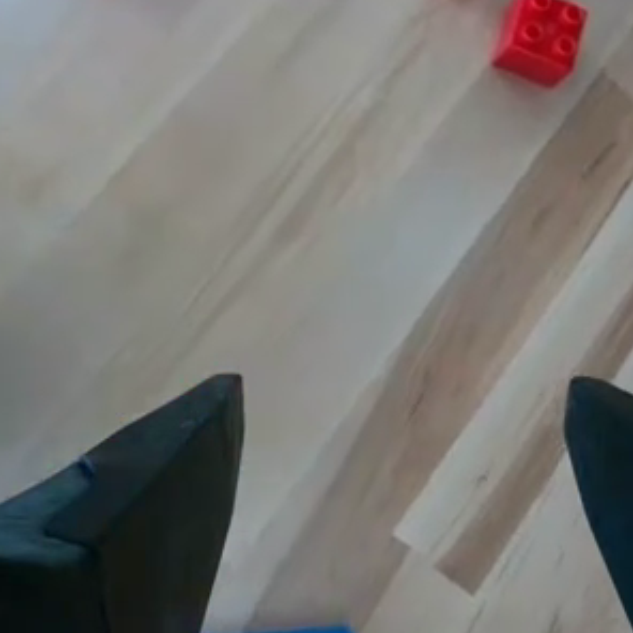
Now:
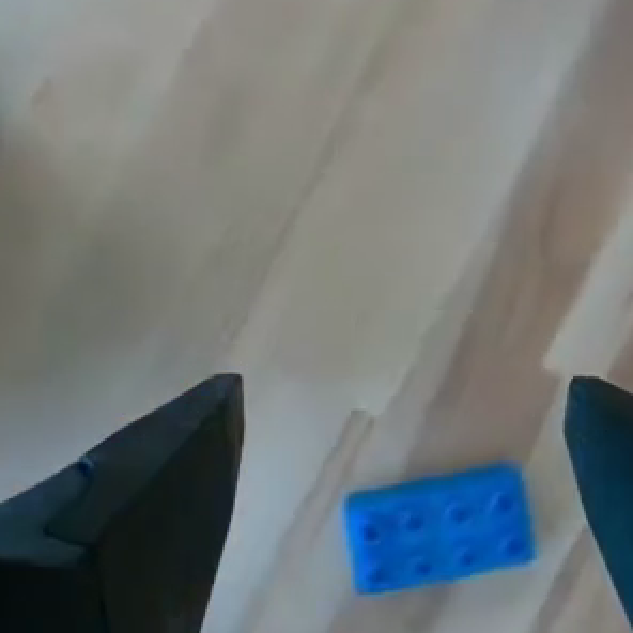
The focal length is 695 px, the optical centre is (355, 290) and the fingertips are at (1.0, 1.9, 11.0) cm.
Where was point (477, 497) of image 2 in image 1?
out of view
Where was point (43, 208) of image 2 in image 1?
out of view
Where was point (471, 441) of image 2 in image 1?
[314, 601]
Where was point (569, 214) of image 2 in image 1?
[442, 391]
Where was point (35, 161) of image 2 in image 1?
out of view
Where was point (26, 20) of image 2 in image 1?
out of view
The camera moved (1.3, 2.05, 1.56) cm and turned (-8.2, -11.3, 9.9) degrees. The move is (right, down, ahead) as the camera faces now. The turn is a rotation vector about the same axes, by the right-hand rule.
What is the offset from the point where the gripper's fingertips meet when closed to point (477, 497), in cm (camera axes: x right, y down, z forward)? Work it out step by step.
Match in image 1: out of view, so can't triangulate
Estimated depth ~ 25.7 cm
Right of the camera = (x - centre x) * depth / focal length = (477 - 355) * 25.7 / 695 = 4.5 cm
Down from the camera = (y - centre y) * depth / focal length = (497 - 290) * 25.7 / 695 = 7.7 cm
Offset = (right, down, depth) - fingertips = (4.5, 7.7, 25.7) - (1.0, 1.9, 11.0) = (3.5, 5.8, 14.7) cm
If I closed now, would that point be between the fingertips? no
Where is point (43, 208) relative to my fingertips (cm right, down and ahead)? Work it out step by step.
Match in image 1: out of view, so can't triangulate
Estimated depth ~ 27.4 cm
Right of the camera = (x - centre x) * depth / focal length = (43 - 355) * 27.4 / 695 = -12.3 cm
Down from the camera = (y - centre y) * depth / focal length = (208 - 290) * 27.4 / 695 = -3.2 cm
Offset = (right, down, depth) - fingertips = (-12.3, -3.2, 27.4) - (1.0, 1.9, 11.0) = (-13.3, -5.1, 16.4) cm
If I closed now, would that point be between the fingertips? no
